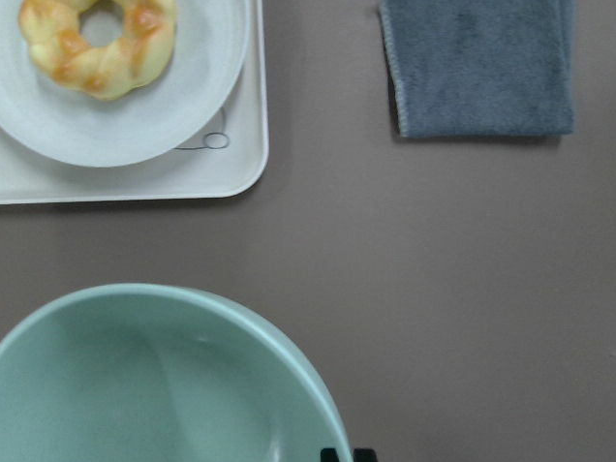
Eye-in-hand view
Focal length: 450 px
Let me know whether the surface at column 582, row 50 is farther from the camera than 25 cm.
yes
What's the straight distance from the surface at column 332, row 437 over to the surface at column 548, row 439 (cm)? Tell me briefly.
Around 24.7 cm, point to point.
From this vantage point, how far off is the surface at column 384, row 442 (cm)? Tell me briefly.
Estimated at 32.5 cm.
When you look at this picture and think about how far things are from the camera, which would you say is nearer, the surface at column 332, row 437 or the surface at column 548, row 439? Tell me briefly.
It's the surface at column 332, row 437.
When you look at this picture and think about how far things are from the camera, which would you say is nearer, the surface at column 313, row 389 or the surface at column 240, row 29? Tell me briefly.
Going with the surface at column 313, row 389.
